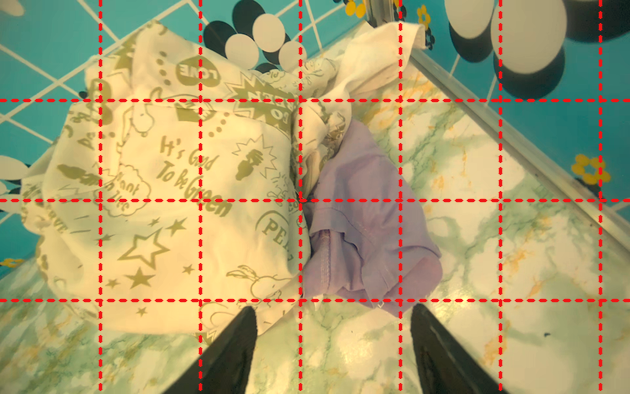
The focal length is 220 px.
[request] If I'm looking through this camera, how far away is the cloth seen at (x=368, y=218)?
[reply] 21.3 centimetres
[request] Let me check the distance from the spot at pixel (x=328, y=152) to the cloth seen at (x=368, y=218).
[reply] 7.7 centimetres
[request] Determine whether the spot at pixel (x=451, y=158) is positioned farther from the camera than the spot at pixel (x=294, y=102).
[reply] yep
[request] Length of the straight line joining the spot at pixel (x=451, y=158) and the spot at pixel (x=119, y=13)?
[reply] 46.9 centimetres
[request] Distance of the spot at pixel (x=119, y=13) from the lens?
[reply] 30.1 centimetres
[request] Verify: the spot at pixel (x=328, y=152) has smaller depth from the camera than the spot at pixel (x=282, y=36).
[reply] yep
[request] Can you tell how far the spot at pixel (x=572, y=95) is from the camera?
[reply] 20.3 centimetres
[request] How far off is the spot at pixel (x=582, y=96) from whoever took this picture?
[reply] 19.6 centimetres
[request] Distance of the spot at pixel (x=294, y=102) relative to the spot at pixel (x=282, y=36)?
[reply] 26.6 centimetres
